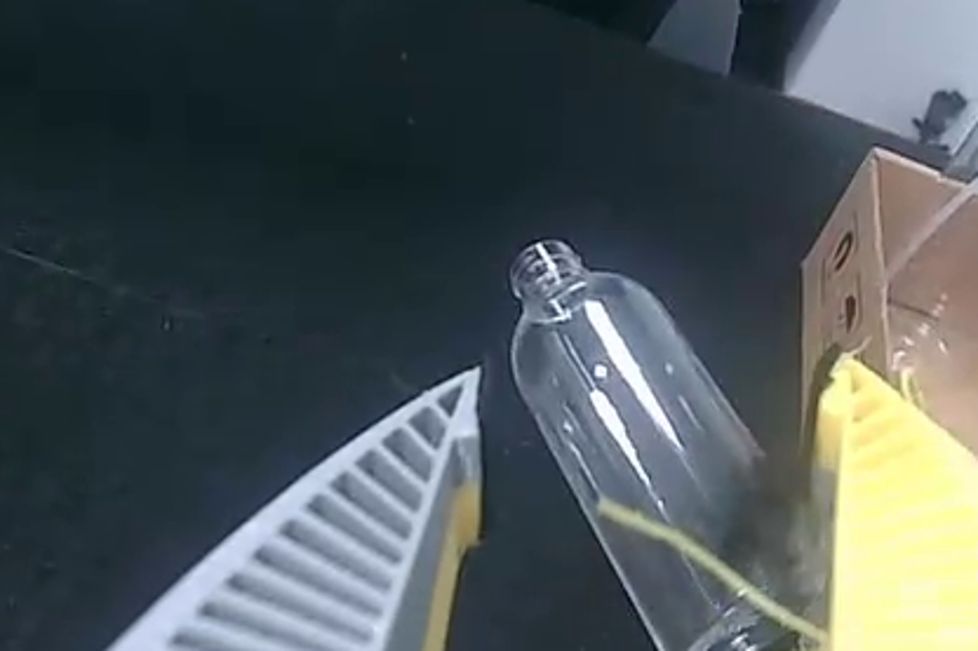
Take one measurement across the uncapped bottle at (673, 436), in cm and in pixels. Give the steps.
True size ≈ 4.1 cm
Edges: (573, 489), (730, 406)
Size in the image = √((730 − 573)² + (489 − 406)²) = 178 px
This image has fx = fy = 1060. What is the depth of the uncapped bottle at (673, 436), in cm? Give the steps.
Depth = focal length × true size / size in the image = 1060 × 4.1 / 178 = 24.4 cm
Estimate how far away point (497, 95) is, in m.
0.383
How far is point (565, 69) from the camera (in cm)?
41.2
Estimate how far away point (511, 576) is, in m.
0.239
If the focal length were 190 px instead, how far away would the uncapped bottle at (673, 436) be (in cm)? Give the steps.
Depth = focal length × true size / size in the image = 190 × 4.1 / 178 = 4.4 cm
